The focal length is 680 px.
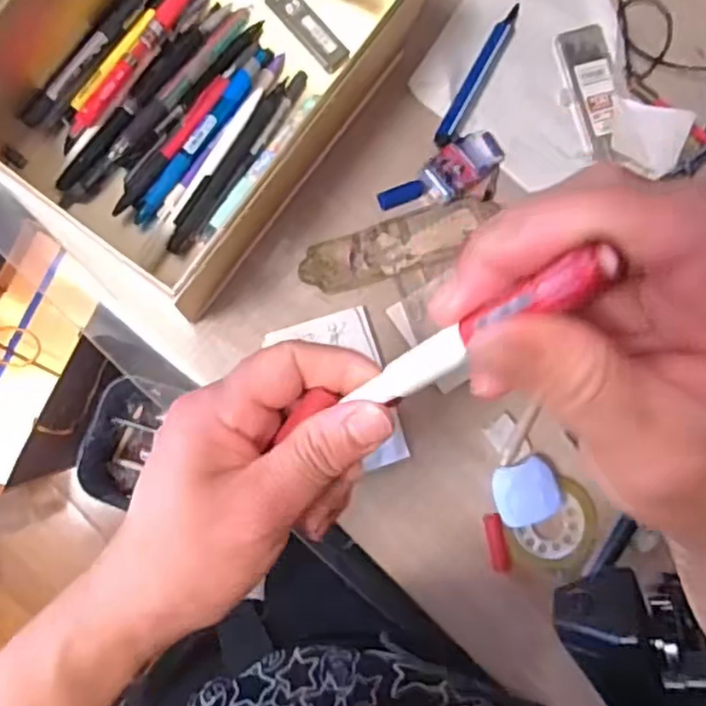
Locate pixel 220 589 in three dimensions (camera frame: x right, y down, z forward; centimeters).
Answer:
(-4.4, 7.7, 21.7)

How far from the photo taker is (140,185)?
0.444m

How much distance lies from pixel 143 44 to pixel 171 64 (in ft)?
0.070

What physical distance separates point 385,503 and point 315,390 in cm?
24.5

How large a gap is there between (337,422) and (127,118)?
0.316m

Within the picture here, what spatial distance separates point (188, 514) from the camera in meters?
0.215

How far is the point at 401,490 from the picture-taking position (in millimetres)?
474

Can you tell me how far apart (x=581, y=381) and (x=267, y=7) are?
411 mm

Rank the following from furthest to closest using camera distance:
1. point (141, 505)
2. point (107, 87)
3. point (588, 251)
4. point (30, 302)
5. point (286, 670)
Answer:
point (30, 302), point (107, 87), point (286, 670), point (141, 505), point (588, 251)

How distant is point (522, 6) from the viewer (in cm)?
50.2

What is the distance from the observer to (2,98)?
1.396ft

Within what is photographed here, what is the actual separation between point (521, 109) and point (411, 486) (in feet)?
0.906

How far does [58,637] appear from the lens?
0.218 metres

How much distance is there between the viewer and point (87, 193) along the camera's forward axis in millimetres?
457

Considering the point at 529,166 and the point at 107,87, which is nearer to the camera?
the point at 107,87

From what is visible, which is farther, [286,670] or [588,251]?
[286,670]

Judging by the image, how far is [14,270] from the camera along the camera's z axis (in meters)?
0.812

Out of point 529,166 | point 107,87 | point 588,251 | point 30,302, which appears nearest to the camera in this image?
point 588,251

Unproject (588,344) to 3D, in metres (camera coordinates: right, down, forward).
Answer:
(0.051, -0.002, 0.160)

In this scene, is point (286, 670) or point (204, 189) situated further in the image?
point (204, 189)

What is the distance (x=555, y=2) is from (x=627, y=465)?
0.437 m

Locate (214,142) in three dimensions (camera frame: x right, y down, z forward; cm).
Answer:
(-9.5, -14.1, 45.1)

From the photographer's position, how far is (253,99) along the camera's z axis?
0.458 metres
